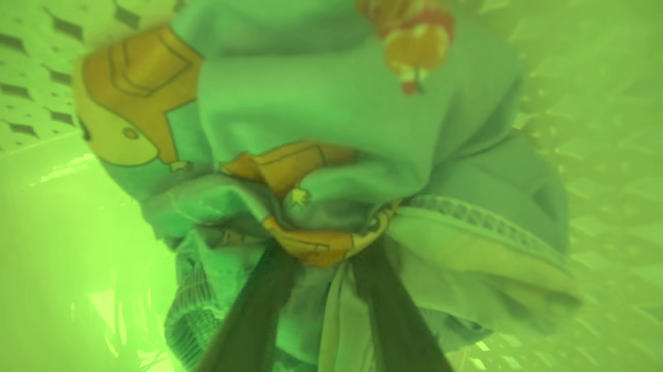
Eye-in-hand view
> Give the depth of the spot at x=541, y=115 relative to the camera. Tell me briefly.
Depth: 0.114 m.
